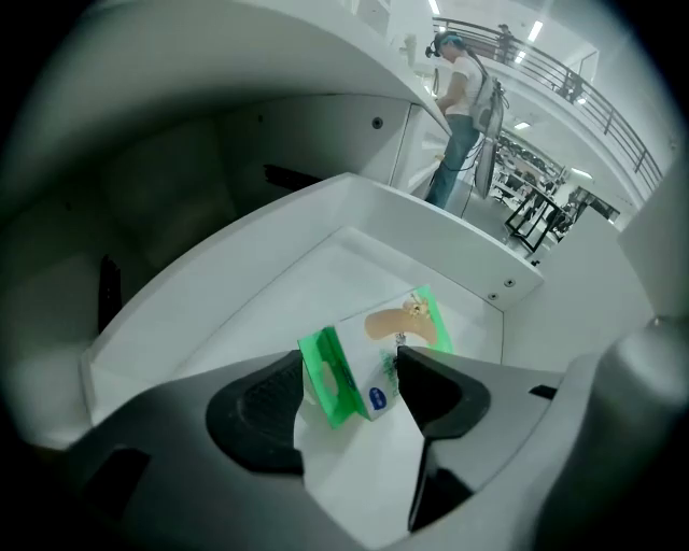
Q1. which is deeper the open drawer at x=243, y=312 or point x=422, y=259
A. point x=422, y=259
B. the open drawer at x=243, y=312
A1. A

Q2. Give me the depth of point x=488, y=253.
A. 15.7 cm
B. 8.2 cm
A2. A

Q3. how far is point x=283, y=157 from the open drawer at x=243, y=312 in real life
A. 17.8 cm
B. 29.0 cm
C. 47.2 cm
D. 76.9 cm
A3. B

Q4. Please tell me the depth of point x=283, y=157 as seen from the camera.
A. 18.9 cm
B. 26.4 cm
A4. B

Q5. how far away is point x=262, y=270 from point x=422, y=259
A. 20.4 cm
B. 4.6 cm
C. 9.7 cm
A5. A

Q6. What distance separates point x=433, y=238 from the camera?
A. 39.0 cm
B. 4.6 cm
C. 19.2 cm
D. 9.4 cm
A6. C

